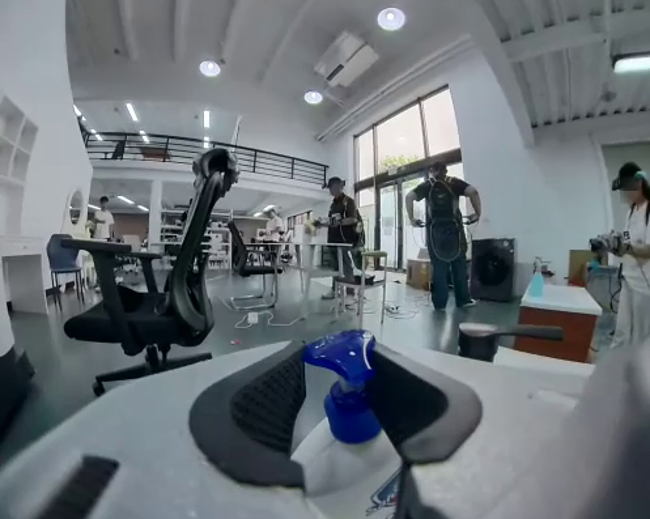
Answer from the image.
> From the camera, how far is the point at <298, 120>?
236.6 in
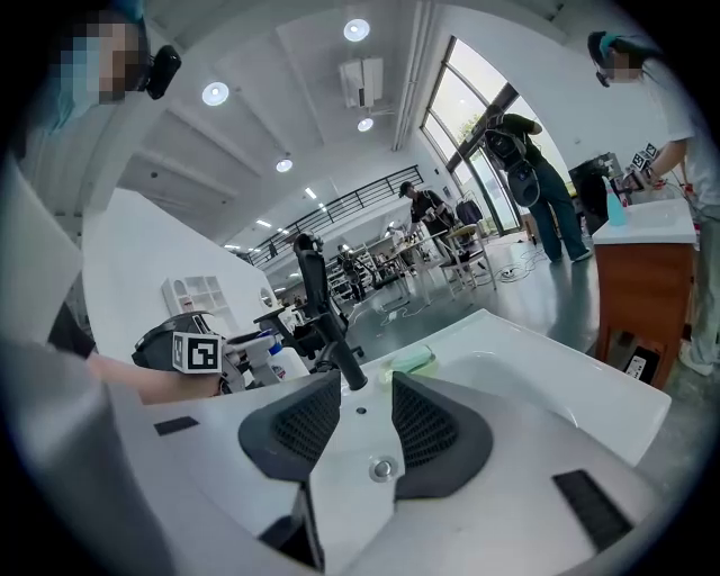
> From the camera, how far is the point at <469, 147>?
125.2 in
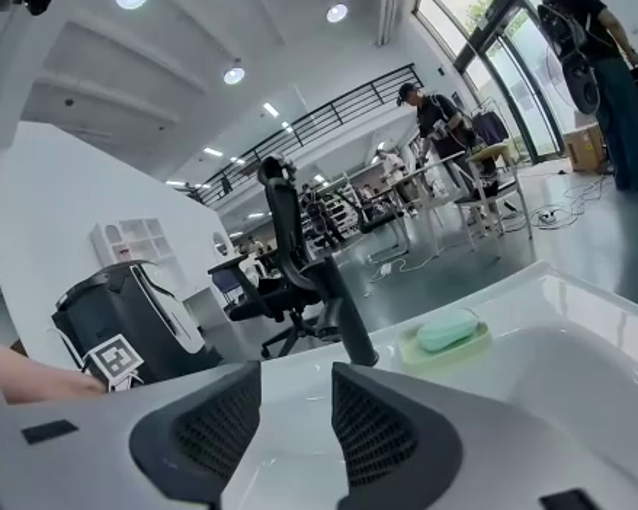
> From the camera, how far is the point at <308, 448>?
8.6 in
